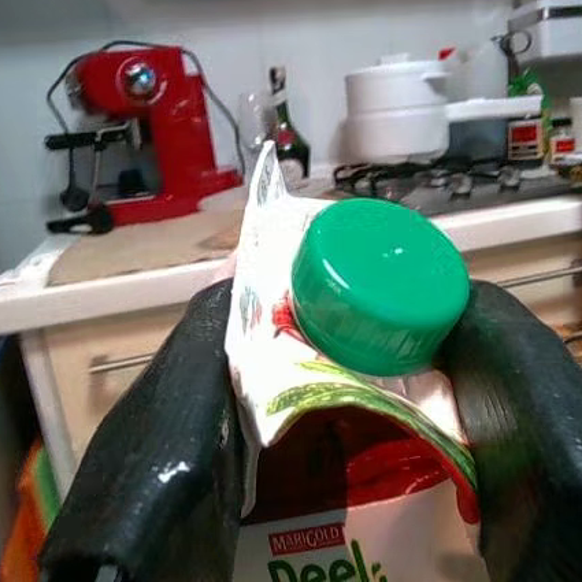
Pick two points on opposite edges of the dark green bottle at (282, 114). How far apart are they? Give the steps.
Real size ≈ 22.7 cm
Endpoints: (269, 70), (302, 183)
Apparent size = √((302 − 269)² + (183 − 70)²) = 118 px
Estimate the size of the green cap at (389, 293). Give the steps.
Real size ≈ 2.5 cm
Endpoints: (301, 249), (452, 325)
Apparent size = √((452 − 301)² + (325 − 249)²) = 169 px
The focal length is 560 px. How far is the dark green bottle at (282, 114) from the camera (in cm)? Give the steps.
Depth = focal length × real size / apparent size = 560 × 22.7 / 118 = 107.7 cm
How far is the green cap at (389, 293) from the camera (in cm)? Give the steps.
Depth = focal length × real size / apparent size = 560 × 2.5 / 169 = 8.3 cm
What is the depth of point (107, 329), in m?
0.62
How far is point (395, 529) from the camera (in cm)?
8.5
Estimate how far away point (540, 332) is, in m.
0.08
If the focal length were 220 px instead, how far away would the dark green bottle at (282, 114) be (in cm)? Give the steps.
Depth = focal length × real size / apparent size = 220 × 22.7 / 118 = 42.3 cm
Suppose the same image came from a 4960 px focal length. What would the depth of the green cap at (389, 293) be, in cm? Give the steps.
Depth = focal length × real size / apparent size = 4960 × 2.5 / 169 = 73.4 cm
